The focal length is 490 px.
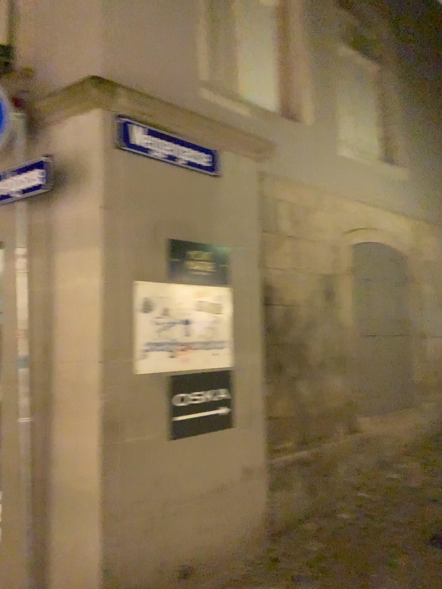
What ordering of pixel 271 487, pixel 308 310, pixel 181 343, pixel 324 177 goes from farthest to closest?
pixel 324 177, pixel 308 310, pixel 271 487, pixel 181 343

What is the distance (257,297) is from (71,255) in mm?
1378

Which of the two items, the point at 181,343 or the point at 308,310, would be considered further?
the point at 308,310

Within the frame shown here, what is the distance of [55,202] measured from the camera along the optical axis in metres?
3.20

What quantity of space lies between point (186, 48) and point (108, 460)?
110 inches

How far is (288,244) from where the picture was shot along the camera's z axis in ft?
13.4

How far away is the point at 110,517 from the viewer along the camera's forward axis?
2760mm

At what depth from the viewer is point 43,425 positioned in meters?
3.11

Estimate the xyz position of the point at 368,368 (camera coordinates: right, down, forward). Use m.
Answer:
(1.43, 0.77, 4.73)

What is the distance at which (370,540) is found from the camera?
351 centimetres

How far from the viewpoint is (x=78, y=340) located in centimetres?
299

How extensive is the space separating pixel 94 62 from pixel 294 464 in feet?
10.9

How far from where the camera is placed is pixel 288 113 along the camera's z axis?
464 centimetres

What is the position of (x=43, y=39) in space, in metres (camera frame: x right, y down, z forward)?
(-1.28, -1.82, 3.59)

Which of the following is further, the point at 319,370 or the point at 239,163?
the point at 319,370

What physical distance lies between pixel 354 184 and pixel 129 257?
9.18 feet

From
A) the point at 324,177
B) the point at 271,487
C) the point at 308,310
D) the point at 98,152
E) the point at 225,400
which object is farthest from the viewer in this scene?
the point at 324,177

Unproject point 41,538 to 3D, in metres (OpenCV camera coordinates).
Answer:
(-1.16, 1.63, 3.20)

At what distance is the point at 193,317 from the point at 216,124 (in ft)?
4.62

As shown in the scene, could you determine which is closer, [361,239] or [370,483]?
[370,483]

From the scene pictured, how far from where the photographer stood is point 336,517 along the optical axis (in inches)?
150

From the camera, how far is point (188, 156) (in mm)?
3303

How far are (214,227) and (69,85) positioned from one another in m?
1.37
